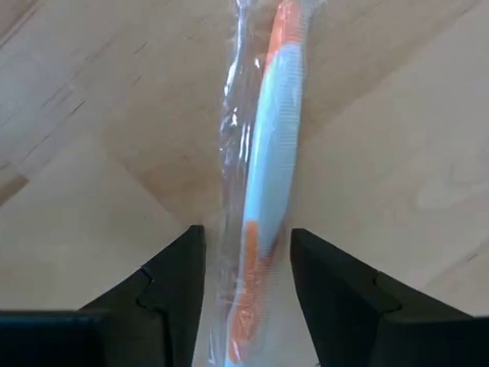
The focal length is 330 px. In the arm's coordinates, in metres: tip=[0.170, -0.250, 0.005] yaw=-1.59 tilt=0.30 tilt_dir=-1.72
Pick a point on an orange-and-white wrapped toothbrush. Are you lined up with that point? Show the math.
Orange-and-white wrapped toothbrush: at (270, 174)
Going straight down, the gripper lands at: (246, 243)
Error right in the picture ≈ 0.007 m
Error up in the picture ≈ 0.024 m
Picture right, in the arm's axes = (cos(yaw), sin(yaw)) = (cos(-1.59), sin(-1.59)) = (-0.019, -1.000)
Picture up, in the arm's axes = (-sin(yaw), cos(yaw)) = (1.000, -0.019)
Move = error right · picture right + error up · picture up = 0.007 · (-0.019, -1.000) + 0.024 · (1.000, -0.019) = (0.024, -0.007) m
Goal = tip + move = (0.170, -0.250) + (0.024, -0.007) = (0.194, -0.257) m
Distance to move = √(0.024² + (-0.007)²) = 0.025 m
Lined up (within 0.02 m)? 0.025 ≥ 0.02, so no
